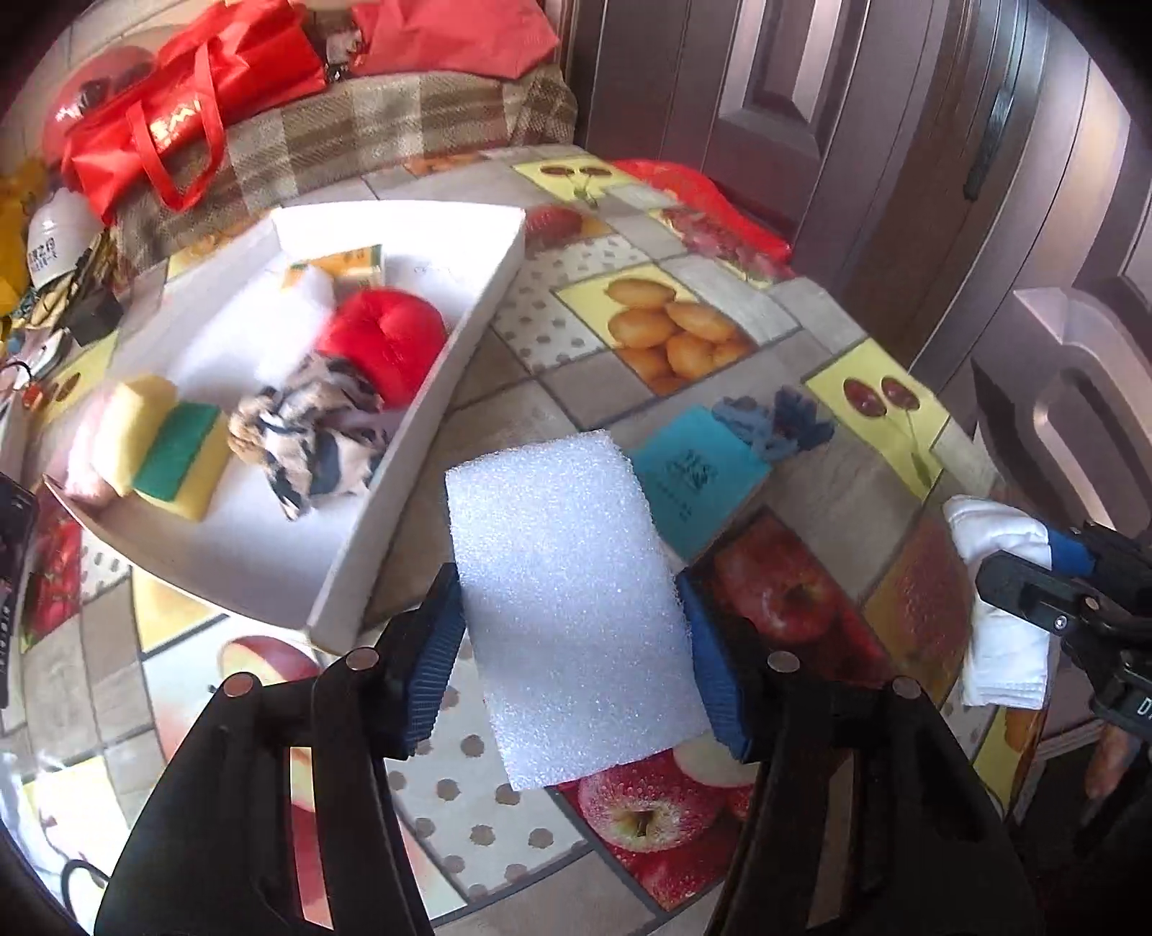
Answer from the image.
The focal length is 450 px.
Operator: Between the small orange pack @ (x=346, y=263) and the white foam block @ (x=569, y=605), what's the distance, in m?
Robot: 0.261 m
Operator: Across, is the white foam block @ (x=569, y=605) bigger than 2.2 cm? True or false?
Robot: True
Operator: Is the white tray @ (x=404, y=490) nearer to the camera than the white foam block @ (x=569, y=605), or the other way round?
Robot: The white foam block
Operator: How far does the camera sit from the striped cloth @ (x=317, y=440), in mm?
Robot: 149 mm
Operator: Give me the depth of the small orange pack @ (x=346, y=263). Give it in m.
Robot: 0.240 m
